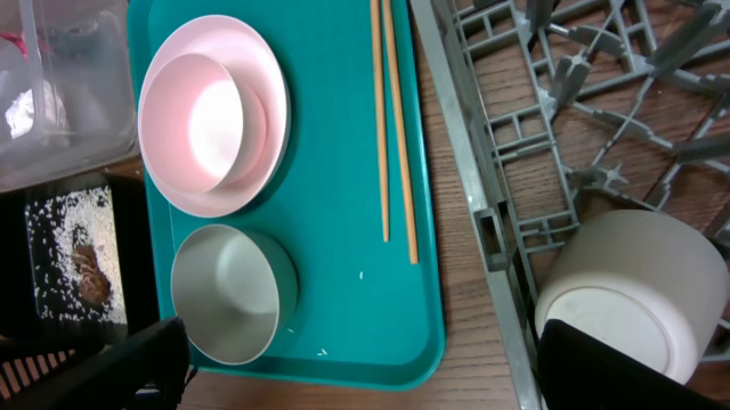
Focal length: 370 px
How much deeper does point (699, 218) sit in the image than the cup at (622, 292)?
7.3 cm
Report the depth value at point (76, 232).
46.8 cm
How far back from the lens is point (345, 240)?
31.5 cm
Tell me the distance between the camera and the rack wall at (479, 194).
17.3 cm
Need to know the nearer one: point (333, 202) or point (497, 40).
Point (497, 40)
